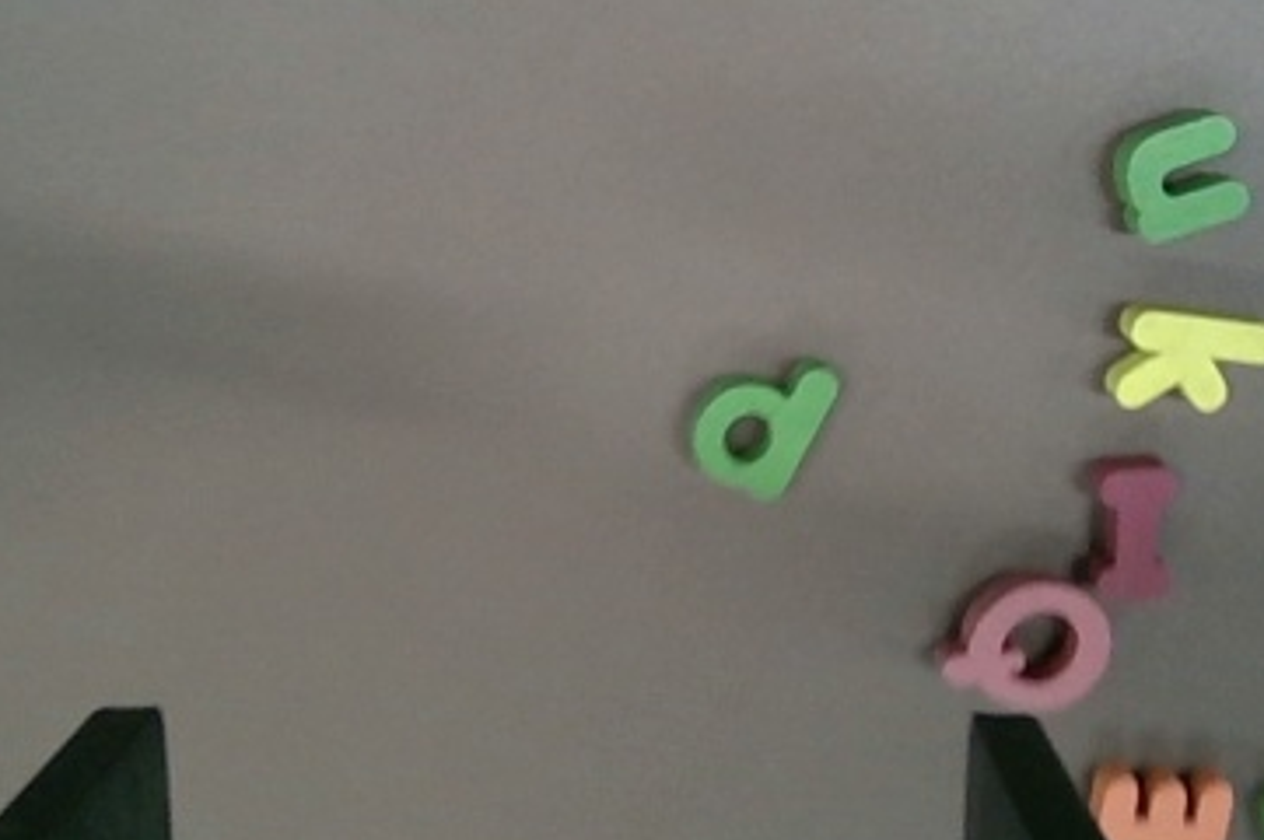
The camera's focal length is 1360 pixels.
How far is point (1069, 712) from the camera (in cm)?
32.4
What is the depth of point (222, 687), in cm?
31.6
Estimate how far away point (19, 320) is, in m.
0.291
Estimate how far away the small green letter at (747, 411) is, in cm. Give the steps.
Real size ≈ 2.5 cm
Opposite edges: (712, 392), (811, 445)
Size in pixels = √((811 − 712)² + (445 − 392)²) = 112 px
Distance from the camera = focal length × real size ÷ size in pixels = 1360 × 2.5 ÷ 112 = 30.4 cm
